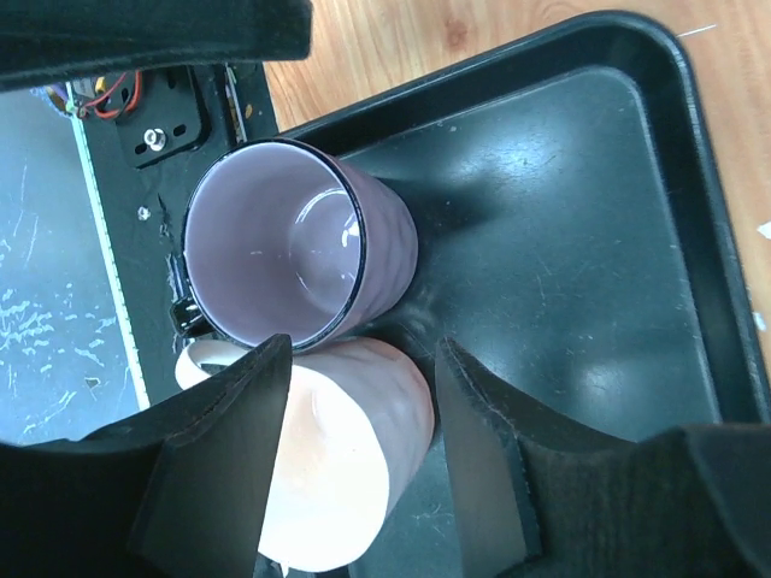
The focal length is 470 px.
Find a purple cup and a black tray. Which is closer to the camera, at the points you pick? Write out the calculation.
Purple cup: pixel (301, 243), depth ≈ 27.4 cm
Black tray: pixel (549, 161), depth ≈ 23.0 cm
Comparison: 23.0 < 27.4
Answer: black tray
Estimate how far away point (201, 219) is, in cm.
20.7
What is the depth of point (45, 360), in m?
0.369
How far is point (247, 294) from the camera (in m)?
0.228
